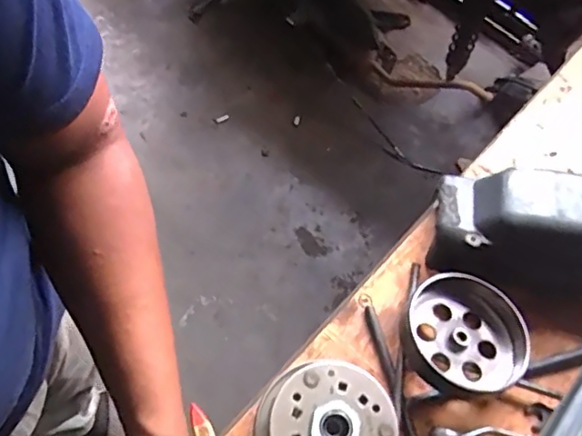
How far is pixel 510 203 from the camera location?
0.571 meters

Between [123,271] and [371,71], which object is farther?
[371,71]

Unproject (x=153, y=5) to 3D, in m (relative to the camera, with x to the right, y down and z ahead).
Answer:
(-0.380, -0.585, 1.603)

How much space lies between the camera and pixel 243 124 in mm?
1504

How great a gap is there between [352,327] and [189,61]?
1166mm

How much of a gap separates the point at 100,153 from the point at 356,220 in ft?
3.504

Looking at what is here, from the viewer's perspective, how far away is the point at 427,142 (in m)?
1.544

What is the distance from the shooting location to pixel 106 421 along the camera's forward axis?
1.090 meters

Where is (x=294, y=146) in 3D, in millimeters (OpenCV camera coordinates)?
(8, -183, 1500)

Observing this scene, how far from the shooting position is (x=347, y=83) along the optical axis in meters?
1.516

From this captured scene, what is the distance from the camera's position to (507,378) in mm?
540

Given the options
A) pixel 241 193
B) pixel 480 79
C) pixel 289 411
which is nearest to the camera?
pixel 289 411

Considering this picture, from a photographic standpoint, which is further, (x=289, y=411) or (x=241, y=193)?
(x=241, y=193)

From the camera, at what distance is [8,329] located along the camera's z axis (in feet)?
1.199

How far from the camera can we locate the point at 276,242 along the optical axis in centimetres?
139.8

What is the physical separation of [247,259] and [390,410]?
0.904 meters

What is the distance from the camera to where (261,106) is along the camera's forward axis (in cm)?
152.9

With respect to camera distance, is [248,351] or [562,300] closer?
[562,300]

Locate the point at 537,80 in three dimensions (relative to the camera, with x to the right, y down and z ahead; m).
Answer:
(0.655, -0.366, 1.565)

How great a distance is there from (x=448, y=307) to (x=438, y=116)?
106.6 cm

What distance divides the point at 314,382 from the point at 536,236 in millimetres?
255

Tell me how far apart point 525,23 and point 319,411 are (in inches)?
54.04

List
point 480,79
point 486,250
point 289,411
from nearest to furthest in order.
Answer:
point 289,411
point 486,250
point 480,79
